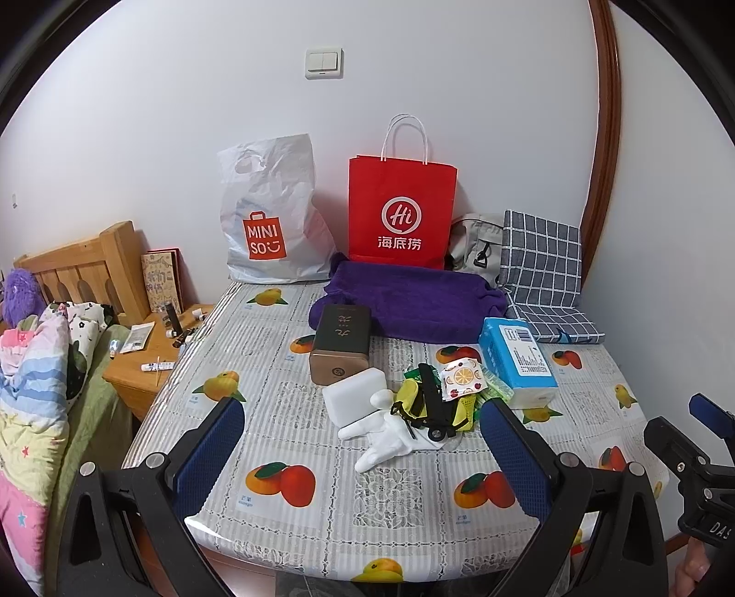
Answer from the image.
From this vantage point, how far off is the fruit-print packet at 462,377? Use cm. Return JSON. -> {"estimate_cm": 35.8}
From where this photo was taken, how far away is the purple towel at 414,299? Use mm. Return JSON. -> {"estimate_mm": 592}
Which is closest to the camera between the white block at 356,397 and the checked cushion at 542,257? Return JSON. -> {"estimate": "white block"}
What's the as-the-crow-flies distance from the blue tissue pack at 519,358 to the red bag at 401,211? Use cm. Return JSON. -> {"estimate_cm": 37.7}
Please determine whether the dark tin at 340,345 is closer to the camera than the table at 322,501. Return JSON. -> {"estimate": false}
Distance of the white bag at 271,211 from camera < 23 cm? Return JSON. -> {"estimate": false}
